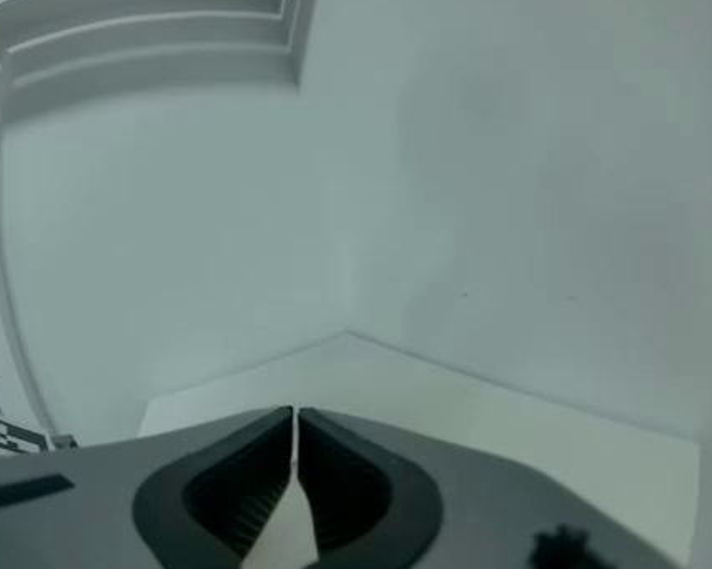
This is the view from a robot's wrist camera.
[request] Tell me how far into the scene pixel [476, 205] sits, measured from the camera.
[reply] Looks like 39 centimeters.
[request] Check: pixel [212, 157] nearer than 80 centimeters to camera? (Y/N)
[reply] Y.
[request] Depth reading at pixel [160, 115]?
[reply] Maybe 45 centimeters.
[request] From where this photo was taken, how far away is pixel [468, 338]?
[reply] It's 46 centimeters away.
